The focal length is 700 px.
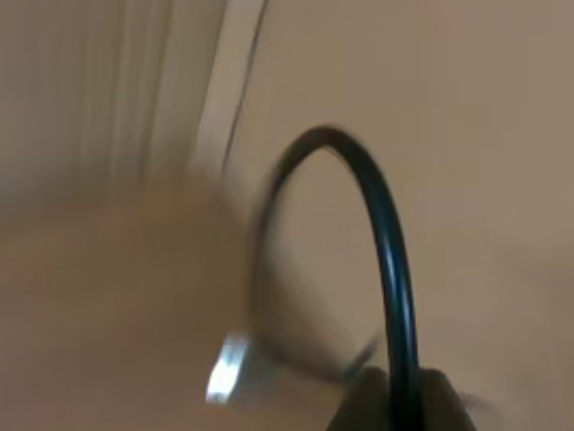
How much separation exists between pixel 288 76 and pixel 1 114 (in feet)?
0.458

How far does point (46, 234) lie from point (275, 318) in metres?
0.138

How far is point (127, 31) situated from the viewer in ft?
1.150

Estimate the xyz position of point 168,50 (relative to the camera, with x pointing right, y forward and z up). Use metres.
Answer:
(-0.061, 0.374, 0.087)

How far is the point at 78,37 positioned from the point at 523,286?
0.764 feet

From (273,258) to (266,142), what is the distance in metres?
0.082

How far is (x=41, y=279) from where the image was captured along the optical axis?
407 millimetres

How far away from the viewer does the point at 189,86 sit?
1.344 feet

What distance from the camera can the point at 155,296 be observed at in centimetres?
41.5

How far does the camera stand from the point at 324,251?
407mm

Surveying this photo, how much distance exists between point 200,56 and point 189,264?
12.4 centimetres

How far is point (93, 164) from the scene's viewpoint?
42.9cm

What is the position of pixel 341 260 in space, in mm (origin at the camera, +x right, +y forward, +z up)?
(32, 397, -25)

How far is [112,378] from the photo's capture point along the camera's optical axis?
38.4 cm

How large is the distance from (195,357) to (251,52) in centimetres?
16.8

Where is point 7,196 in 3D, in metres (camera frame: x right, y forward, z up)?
(-0.153, 0.418, 0.012)

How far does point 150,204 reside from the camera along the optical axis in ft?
1.479

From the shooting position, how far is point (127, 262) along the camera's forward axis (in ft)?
1.393
